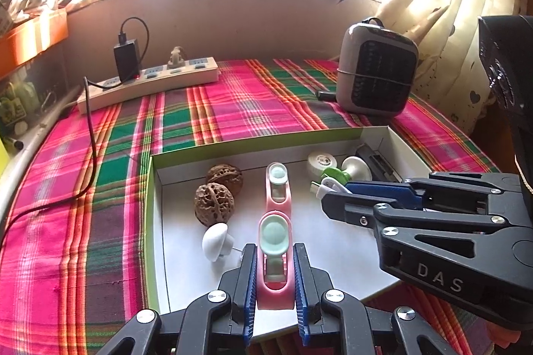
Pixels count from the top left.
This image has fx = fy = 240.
Would a 4 cm slot accommodate the pink clip at (274, 264) widthwise? Answer: Yes
Determine the distance from the pink clip at (274, 264) to the plaid cloth at (90, 300). Measure in cm. Leave out the unit. Answer: 14.0
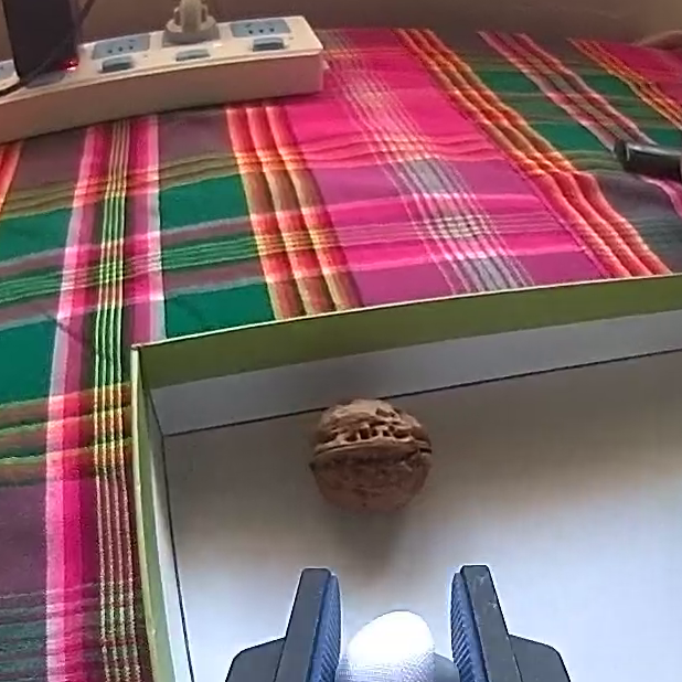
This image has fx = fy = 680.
Would a 4 cm slot accommodate the walnut at (370, 448) widthwise? Answer: Yes
Determine the distance from the walnut at (370, 448) to the white power strip at (130, 75). Measure in cm. Leave out the unit. Answer: 26.5
